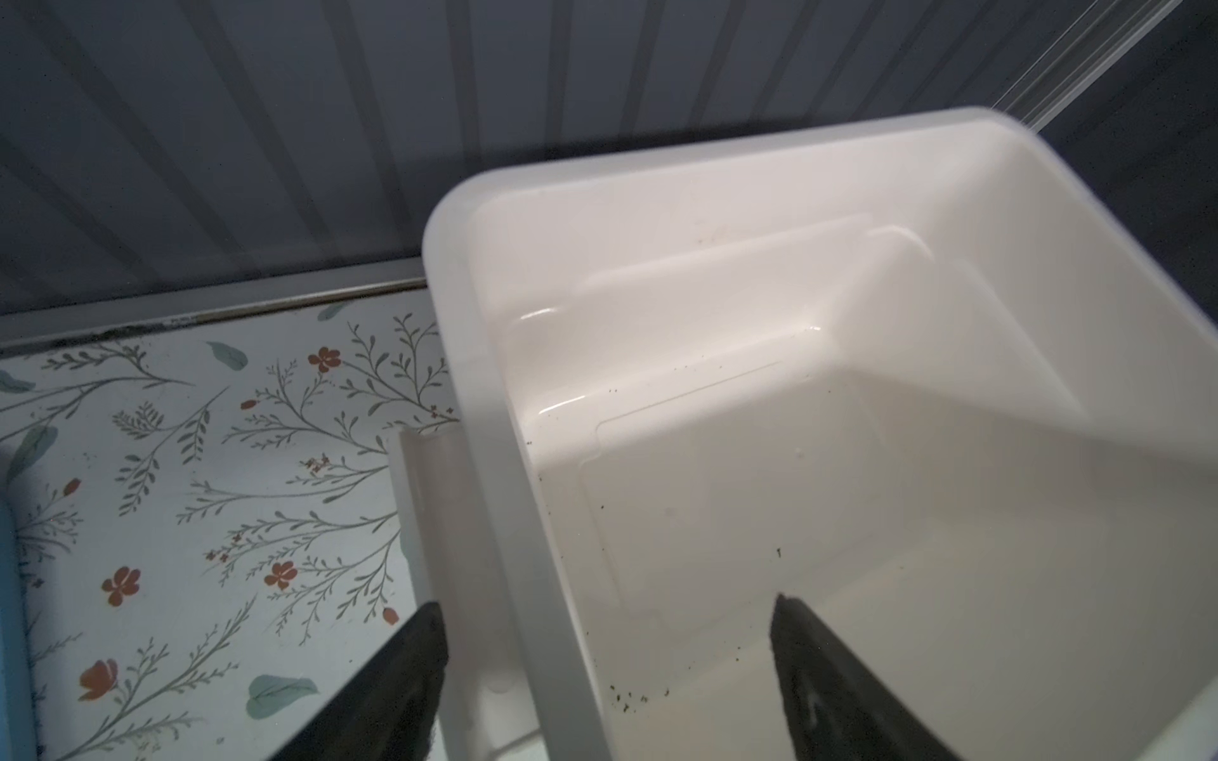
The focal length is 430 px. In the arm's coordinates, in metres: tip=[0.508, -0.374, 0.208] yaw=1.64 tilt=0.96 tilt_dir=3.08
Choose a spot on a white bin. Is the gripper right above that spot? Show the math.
White bin: at (831, 366)
Spot straight below the gripper: (548, 624)
Error right in the image ≈ 0.226 m
Error up in the image ≈ 0.178 m
Image right, in the arm's axes = (cos(yaw), sin(yaw)) = (cos(1.64), sin(1.64)) = (-0.069, 0.998)
Image up, in the arm's axes = (-sin(yaw), cos(yaw)) = (-0.998, -0.069)
Move = error right * image right + error up * image up = 0.226 * (-0.069, 0.998) + 0.178 * (-0.998, -0.069) = (-0.193, 0.213) m
Goal = tip + move = (0.508, -0.374) + (-0.193, 0.213) = (0.315, -0.161) m
Distance to move = sqrt((-0.193)^2 + 0.213^2) = 0.287 m
Lined up (within 0.02 m)? 0.287 >= 0.02, so no
